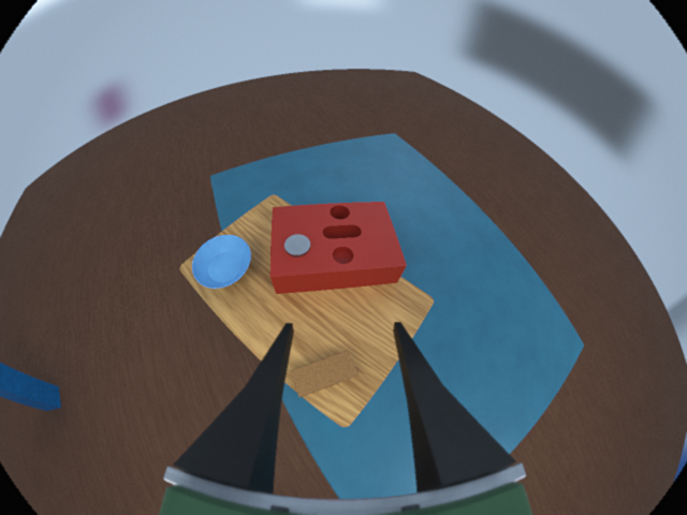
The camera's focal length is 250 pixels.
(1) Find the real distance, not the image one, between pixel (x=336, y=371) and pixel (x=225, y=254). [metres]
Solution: 0.270
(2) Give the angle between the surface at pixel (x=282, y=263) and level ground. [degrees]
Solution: 0
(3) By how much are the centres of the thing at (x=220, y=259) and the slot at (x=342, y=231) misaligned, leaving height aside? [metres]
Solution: 0.203
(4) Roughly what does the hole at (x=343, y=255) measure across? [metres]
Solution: 0.031
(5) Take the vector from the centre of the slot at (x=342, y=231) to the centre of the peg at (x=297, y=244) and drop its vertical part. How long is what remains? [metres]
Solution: 0.075
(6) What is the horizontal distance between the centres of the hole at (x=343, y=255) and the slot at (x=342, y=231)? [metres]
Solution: 0.045
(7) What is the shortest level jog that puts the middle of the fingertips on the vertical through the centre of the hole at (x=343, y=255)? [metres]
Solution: 0.169
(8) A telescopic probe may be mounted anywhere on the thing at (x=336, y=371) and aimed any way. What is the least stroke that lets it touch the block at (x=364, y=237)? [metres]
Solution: 0.102
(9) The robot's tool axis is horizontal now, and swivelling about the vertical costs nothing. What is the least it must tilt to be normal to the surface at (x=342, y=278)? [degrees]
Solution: 0
